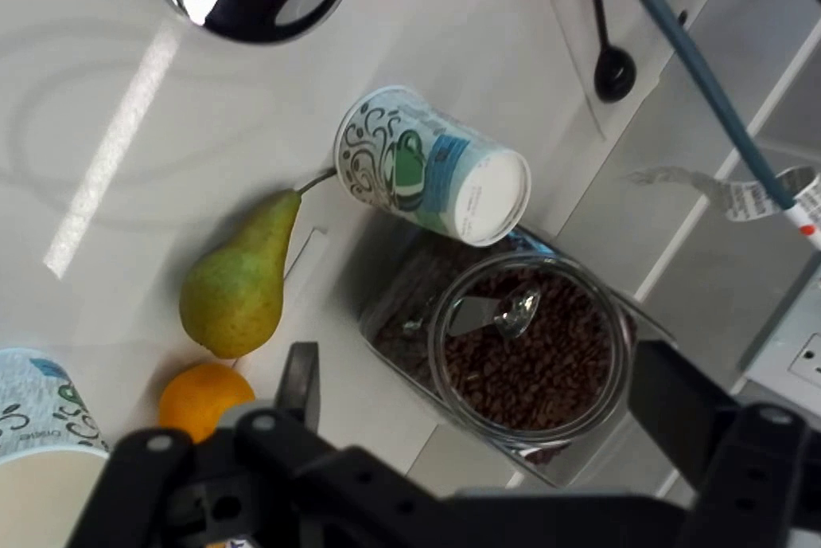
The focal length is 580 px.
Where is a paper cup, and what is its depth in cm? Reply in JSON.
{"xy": [423, 168], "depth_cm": 34.1}
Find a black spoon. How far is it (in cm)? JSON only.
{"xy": [614, 66], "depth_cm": 49.5}
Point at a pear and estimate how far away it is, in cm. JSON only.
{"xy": [232, 287], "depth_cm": 34.5}
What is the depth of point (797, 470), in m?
0.093
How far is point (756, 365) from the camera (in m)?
0.447
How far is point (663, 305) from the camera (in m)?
0.509
